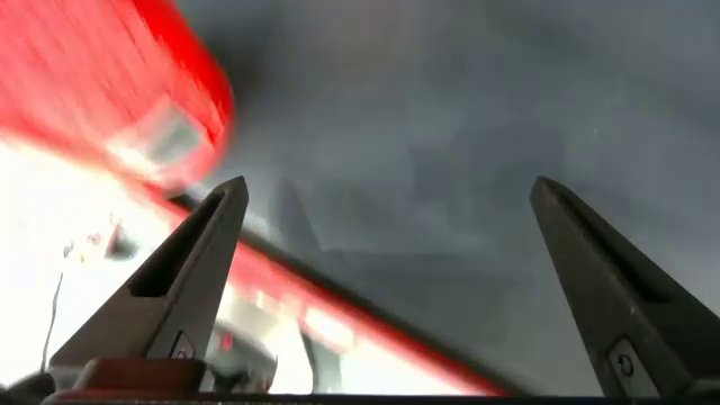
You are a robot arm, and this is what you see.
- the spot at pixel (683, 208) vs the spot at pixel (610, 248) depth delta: 7 cm
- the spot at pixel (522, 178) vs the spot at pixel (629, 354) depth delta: 9 cm
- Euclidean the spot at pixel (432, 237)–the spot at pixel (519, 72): 9 cm
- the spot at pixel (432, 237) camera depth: 16 cm
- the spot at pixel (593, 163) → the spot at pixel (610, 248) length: 9 cm
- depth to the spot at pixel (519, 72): 17 cm
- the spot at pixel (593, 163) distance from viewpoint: 17 cm
